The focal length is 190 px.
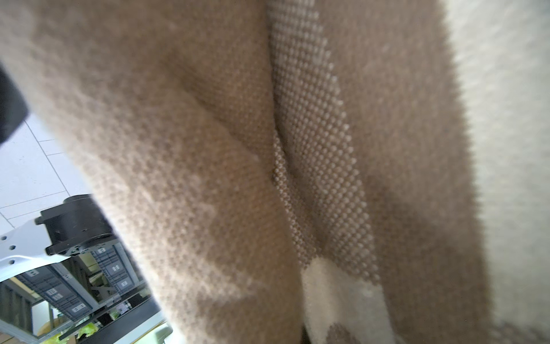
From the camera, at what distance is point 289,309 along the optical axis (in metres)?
0.07

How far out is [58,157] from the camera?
54.5 cm

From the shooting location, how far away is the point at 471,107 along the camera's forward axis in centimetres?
5.0

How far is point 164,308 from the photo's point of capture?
6.0 cm

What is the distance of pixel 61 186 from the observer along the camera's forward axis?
0.58 m

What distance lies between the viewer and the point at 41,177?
0.54m

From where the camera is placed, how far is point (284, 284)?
6.5cm
